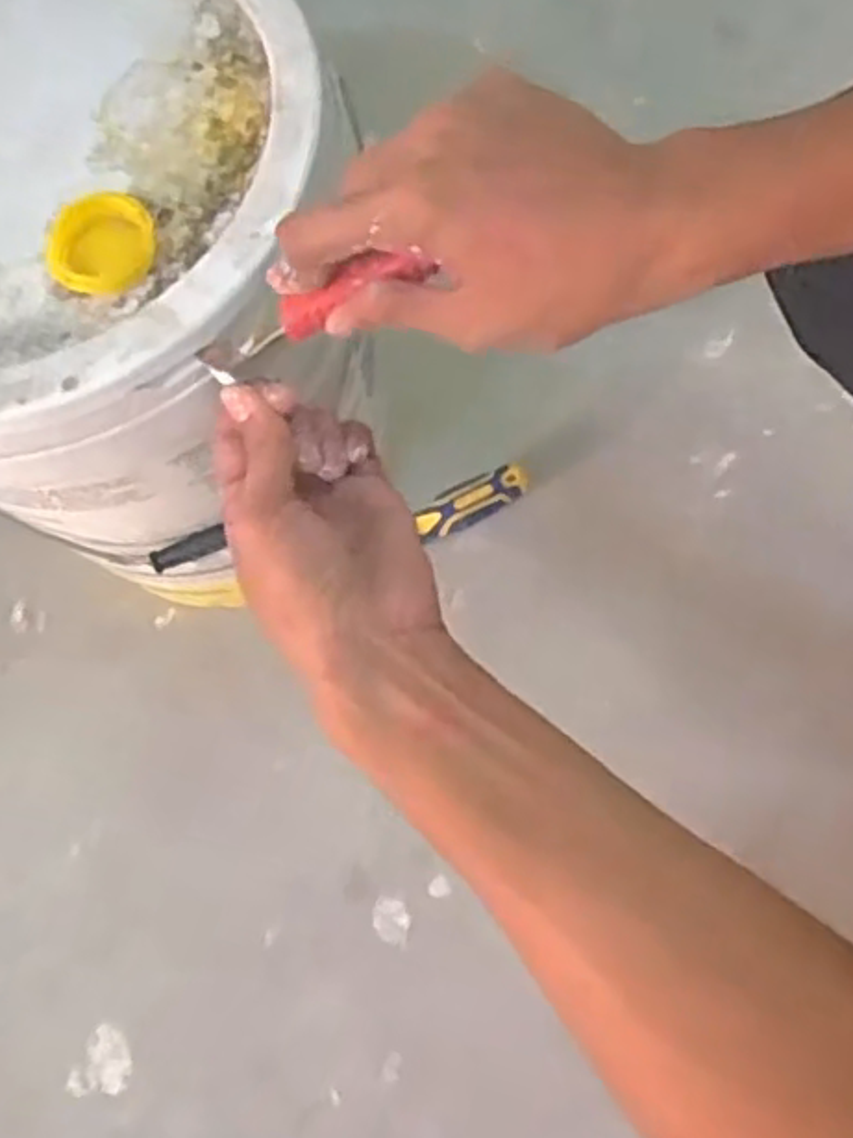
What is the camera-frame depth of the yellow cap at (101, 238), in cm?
43.2
